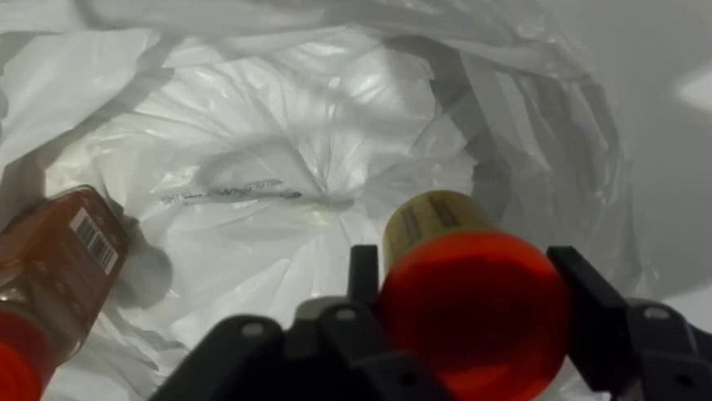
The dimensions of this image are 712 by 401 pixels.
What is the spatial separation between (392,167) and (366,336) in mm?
177

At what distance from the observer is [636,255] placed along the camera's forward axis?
0.258 m

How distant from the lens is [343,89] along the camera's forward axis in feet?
0.891

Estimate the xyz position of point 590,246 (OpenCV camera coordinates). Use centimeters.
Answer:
(9.8, 1.9, 25.2)

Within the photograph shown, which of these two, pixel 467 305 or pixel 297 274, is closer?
pixel 467 305

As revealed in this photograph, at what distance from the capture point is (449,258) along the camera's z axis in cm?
14.2

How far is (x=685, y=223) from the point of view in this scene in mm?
333

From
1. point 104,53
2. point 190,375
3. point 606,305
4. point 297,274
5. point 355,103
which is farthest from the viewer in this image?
point 297,274

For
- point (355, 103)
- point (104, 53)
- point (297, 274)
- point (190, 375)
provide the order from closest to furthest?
point (190, 375), point (104, 53), point (355, 103), point (297, 274)

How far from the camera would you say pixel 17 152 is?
0.238 metres

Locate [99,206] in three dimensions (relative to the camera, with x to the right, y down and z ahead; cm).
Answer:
(-12.2, 0.3, 28.6)

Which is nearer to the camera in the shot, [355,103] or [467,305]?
[467,305]

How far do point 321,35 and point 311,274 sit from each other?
126 millimetres

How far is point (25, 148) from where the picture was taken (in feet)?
0.777

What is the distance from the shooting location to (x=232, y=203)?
0.294 metres

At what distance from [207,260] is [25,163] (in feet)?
0.310

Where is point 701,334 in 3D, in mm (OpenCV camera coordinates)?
(73, 28, 127)

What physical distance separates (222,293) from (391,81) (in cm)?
14.2

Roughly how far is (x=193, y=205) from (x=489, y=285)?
0.619ft

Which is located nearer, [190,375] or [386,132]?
[190,375]

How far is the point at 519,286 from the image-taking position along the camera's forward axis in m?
0.143

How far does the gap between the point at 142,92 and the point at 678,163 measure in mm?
268

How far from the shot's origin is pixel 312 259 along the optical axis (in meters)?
0.315
